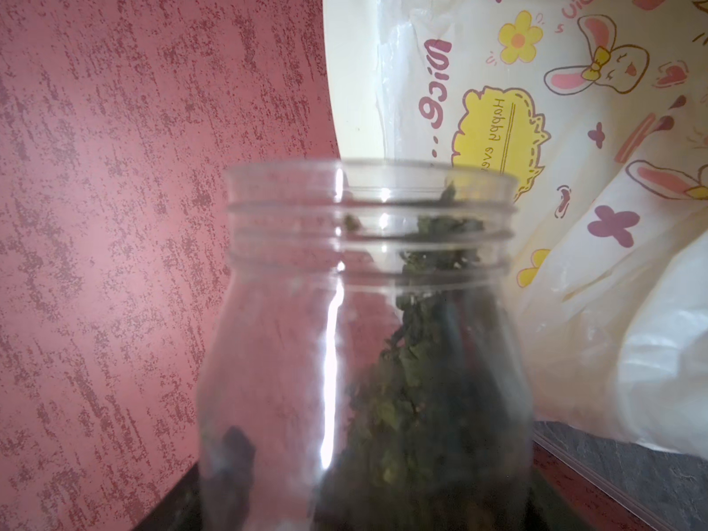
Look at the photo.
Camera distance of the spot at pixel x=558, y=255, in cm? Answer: 13.9
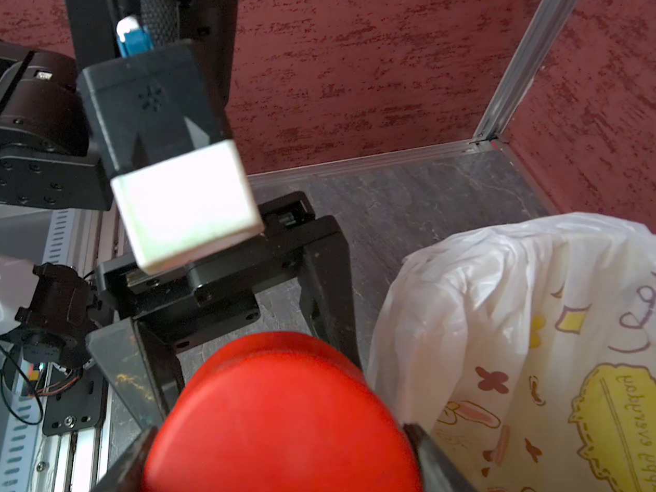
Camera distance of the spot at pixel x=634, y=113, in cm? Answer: 54.3
